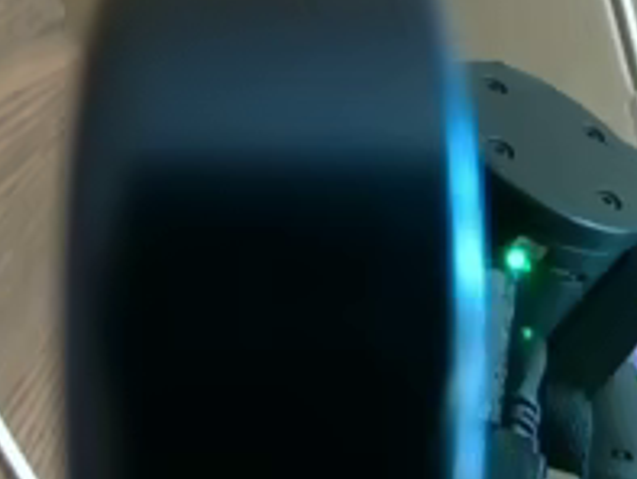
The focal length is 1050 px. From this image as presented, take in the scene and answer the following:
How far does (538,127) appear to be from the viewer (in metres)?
0.244

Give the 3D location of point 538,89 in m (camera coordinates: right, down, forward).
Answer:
(0.054, -0.037, 0.261)

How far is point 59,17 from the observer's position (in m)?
0.861

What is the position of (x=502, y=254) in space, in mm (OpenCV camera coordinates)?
(39, 3, 226)

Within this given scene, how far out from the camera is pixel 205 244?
46 millimetres

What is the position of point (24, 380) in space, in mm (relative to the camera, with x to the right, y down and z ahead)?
(-193, 92, 681)

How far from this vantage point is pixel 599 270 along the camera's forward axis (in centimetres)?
23.7

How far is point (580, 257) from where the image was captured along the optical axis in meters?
0.231

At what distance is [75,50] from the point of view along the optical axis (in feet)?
2.839

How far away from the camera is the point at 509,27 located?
2.760ft

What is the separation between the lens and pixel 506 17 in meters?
0.838

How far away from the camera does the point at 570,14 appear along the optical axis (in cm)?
83.2
